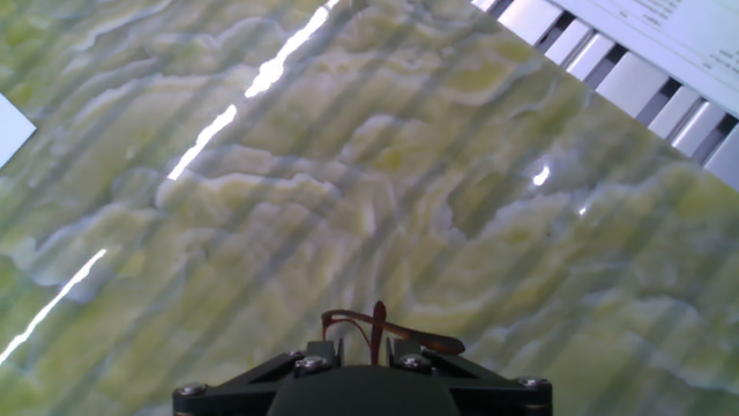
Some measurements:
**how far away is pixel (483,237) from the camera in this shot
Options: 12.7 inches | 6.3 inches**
12.7 inches

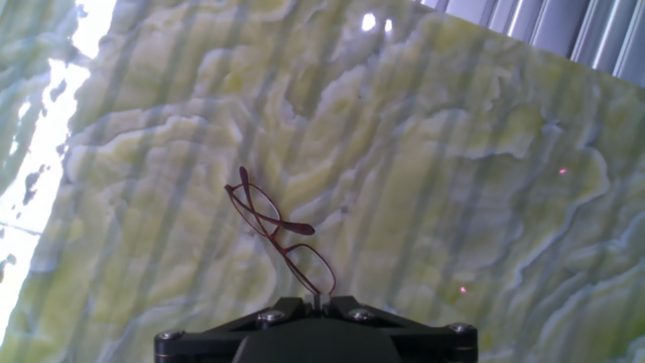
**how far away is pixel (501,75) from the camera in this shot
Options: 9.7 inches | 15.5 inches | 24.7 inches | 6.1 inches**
15.5 inches

